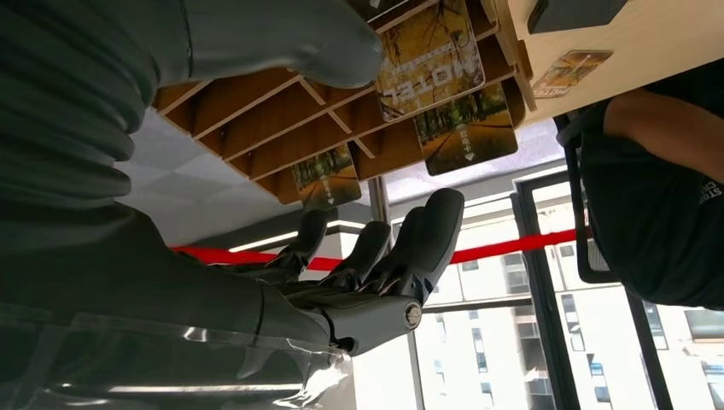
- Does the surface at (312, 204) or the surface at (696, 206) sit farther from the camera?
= surface at (696, 206)
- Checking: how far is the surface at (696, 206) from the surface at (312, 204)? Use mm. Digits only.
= 548
